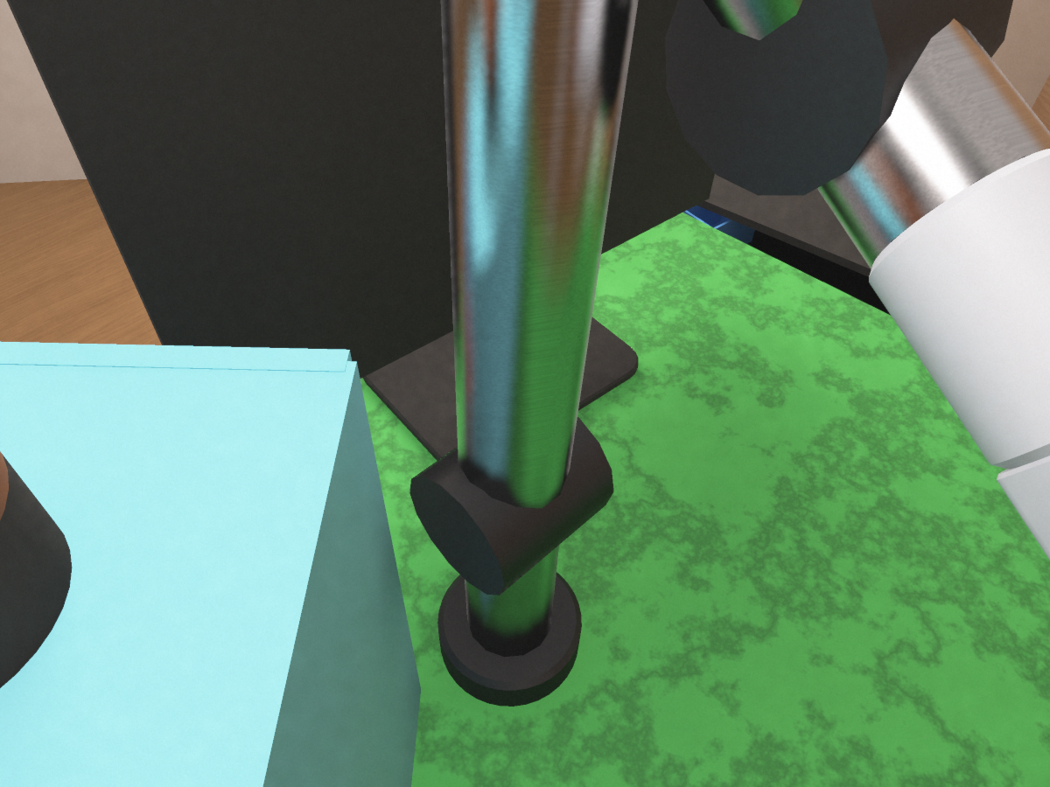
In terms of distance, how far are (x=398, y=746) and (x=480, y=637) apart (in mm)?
93

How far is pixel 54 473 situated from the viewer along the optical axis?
0.824 ft

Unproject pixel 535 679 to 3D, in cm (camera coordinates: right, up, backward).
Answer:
(0.6, -18.2, -49.2)

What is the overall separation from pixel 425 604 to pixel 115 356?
0.33 meters

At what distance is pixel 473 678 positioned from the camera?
0.49m

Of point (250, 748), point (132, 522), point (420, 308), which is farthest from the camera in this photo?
point (420, 308)

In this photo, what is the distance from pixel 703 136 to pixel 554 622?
35.6 cm

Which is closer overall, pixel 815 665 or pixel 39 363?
pixel 39 363

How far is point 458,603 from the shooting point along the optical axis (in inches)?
20.65

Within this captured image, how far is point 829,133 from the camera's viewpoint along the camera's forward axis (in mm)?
222

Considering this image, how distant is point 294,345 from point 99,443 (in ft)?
0.92

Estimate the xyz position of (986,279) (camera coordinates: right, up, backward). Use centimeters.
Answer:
(11.8, 2.9, -19.8)

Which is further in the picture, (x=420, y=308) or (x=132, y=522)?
(x=420, y=308)

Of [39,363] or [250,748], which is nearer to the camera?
[250,748]

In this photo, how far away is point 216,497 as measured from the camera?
246 millimetres

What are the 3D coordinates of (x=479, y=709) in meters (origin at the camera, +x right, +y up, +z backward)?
(-0.030, -0.209, -0.512)

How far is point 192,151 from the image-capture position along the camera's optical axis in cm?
40.8

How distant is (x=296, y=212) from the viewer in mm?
472

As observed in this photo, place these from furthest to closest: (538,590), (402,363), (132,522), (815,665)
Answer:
(402,363) → (815,665) → (538,590) → (132,522)

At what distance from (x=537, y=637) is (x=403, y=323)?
0.25 meters

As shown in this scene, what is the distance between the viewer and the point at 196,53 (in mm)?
380

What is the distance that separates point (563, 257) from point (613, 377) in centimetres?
45.0

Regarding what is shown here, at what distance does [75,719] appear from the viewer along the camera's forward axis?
0.20 meters
